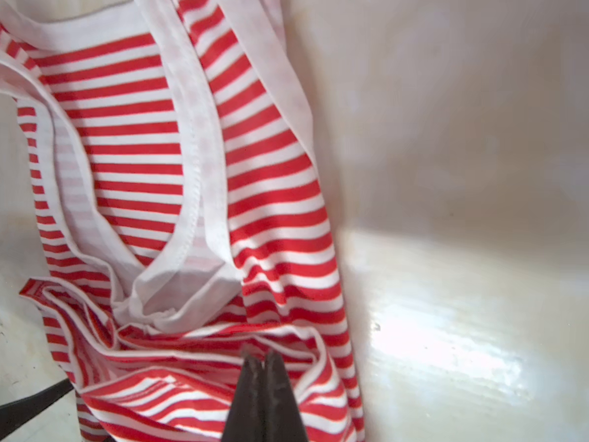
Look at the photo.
<question>How far is the cloth at (x=131, y=147) beyond where the jaws currently end, along the gripper axis?</question>
<answer>9.5 cm.</answer>
<question>Measure the sideways offset of the cloth at (x=131, y=147) from the jaws.</question>
<answer>6.4 cm to the left.</answer>
<question>Find how much the cloth at (x=131, y=147) is above or below the end effector axis, per the wrist camera.</question>
<answer>2.8 cm up.</answer>
